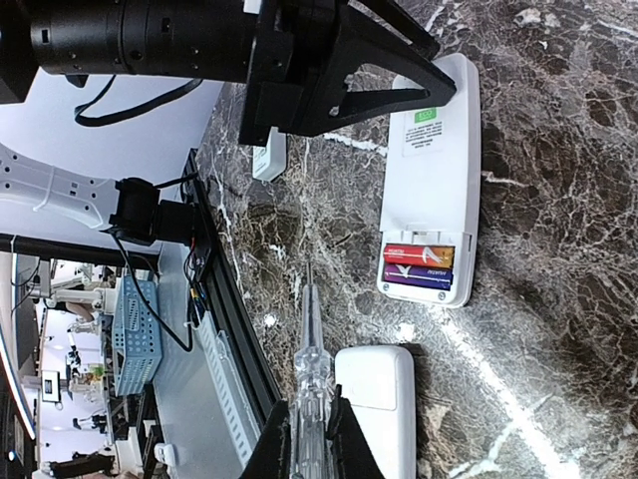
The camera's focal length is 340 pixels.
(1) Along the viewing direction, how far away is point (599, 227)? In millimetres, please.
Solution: approximately 106 millimetres
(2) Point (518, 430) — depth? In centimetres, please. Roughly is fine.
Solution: approximately 12 centimetres
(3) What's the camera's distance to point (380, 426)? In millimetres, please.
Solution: approximately 165 millimetres
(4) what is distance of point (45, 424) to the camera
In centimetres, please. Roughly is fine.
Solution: approximately 225 centimetres
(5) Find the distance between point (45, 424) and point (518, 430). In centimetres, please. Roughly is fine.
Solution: approximately 377 centimetres
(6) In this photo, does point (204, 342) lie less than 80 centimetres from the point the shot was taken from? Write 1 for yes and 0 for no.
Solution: 1
